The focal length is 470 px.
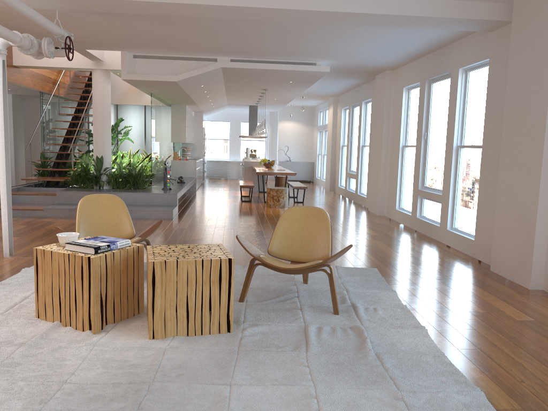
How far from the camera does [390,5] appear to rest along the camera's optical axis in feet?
15.8

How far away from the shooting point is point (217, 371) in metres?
2.65

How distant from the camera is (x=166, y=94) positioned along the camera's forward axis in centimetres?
989

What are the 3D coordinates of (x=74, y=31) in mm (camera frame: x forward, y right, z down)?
(6364, -2673, -2329)

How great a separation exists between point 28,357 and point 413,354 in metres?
2.29

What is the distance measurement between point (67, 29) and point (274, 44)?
9.09 feet

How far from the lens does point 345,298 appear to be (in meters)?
3.93

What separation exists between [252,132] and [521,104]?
11067 mm

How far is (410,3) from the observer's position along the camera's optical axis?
4.83m

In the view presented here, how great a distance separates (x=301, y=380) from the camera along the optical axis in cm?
258

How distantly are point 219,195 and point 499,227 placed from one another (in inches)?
314

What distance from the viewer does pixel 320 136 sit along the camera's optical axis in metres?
16.5

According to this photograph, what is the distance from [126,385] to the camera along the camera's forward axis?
8.04 ft

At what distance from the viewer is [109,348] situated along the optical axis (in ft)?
9.43

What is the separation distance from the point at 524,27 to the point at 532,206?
1.74 meters

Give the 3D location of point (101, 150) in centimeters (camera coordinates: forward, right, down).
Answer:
(890, -324, -104)

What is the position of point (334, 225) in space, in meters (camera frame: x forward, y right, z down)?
(7.83, 0.99, 0.32)

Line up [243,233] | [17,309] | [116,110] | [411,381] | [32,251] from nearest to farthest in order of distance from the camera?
[411,381]
[17,309]
[32,251]
[243,233]
[116,110]

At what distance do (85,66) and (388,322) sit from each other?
24.8ft

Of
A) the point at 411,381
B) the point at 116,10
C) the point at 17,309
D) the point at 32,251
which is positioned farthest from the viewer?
the point at 32,251

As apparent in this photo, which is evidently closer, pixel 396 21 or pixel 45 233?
pixel 396 21

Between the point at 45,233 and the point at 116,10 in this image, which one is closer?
the point at 116,10

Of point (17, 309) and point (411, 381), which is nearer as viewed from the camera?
point (411, 381)
